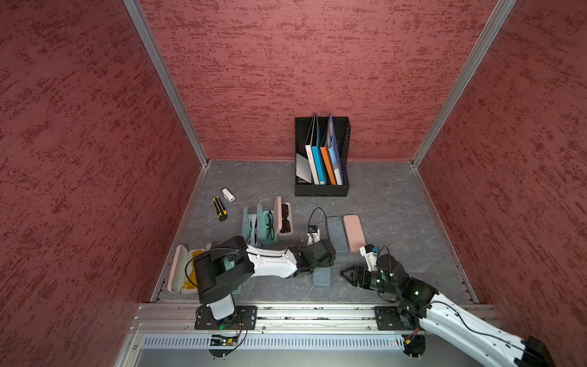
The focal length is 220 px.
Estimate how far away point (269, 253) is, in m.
0.55
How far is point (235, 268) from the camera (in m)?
0.46
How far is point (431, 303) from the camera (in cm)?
58.0
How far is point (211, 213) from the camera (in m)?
1.02
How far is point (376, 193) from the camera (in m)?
1.10
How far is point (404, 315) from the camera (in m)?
0.66
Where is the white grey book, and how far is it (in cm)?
(315, 178), 100.0 cm
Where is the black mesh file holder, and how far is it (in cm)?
(301, 189), 104.1 cm
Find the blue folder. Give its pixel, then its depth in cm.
(337, 168), 94.6 cm
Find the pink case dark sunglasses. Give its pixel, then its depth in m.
(283, 217), 0.992 m
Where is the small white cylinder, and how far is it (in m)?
(227, 194), 1.052 m
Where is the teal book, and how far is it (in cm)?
(322, 170), 96.3 cm
